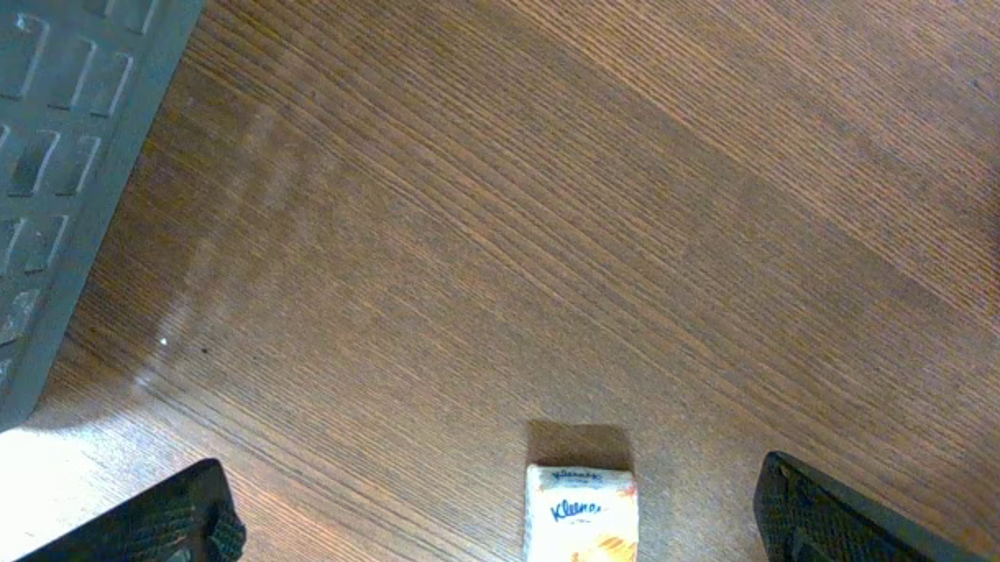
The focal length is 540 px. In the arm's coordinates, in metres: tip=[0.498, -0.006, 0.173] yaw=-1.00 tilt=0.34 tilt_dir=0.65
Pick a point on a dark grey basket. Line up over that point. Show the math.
Dark grey basket: at (74, 58)
Where the gripper would land: (504, 320)
Gap right in the image ~ -0.158 m
Gap up in the image ~ 0.107 m
Image right, in the arm's axes = (cos(yaw), sin(yaw)) = (cos(-1.00), sin(-1.00)) = (0.540, -0.841)
Image up, in the arm's axes = (-sin(yaw), cos(yaw)) = (0.841, 0.540)
Move = gap right * image right + gap up * image up = -0.158 * (0.540, -0.841) + 0.107 * (0.841, 0.540) = (0.005, 0.191) m
New position = tip + move = (0.498, -0.006) + (0.005, 0.191) = (0.503, 0.185) m
Length of the move = sqrt(0.005**2 + 0.191**2) = 0.191 m
Lined up before moving (within 0.02 m)? 0.191 >= 0.02, so no
